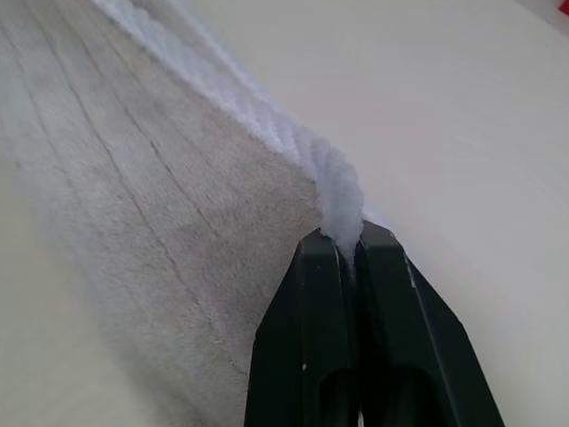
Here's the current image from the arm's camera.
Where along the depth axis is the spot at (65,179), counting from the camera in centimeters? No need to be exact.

12 centimeters

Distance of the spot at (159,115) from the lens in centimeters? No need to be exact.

12 centimeters

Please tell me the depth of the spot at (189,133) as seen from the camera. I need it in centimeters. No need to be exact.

12 centimeters

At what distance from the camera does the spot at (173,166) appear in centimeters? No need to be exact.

11 centimeters

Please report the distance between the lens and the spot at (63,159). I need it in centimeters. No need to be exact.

12 centimeters

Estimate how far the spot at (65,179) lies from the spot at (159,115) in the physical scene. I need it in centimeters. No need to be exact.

3 centimeters

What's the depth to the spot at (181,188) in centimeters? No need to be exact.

11 centimeters

